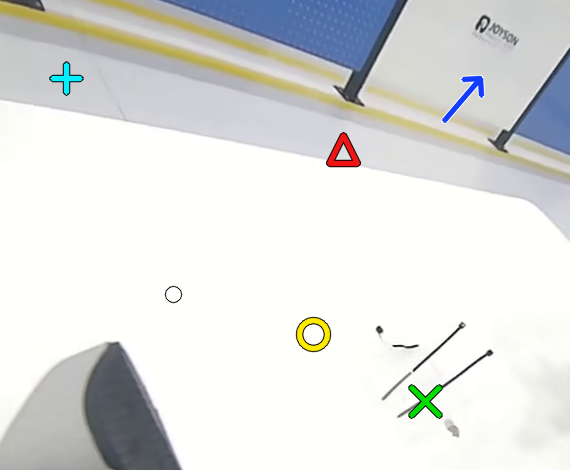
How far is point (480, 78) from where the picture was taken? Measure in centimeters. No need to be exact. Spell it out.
Three hundred one centimetres.

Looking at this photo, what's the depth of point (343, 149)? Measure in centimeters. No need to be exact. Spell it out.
Two hundred thirty-four centimetres.

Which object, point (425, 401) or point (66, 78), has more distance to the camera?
Point (66, 78).

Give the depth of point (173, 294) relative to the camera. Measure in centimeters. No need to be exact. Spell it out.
Thirty-five centimetres.

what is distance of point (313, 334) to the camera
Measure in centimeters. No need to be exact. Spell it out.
Thirty-seven centimetres.

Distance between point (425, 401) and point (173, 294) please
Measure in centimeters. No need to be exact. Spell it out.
Twenty centimetres.

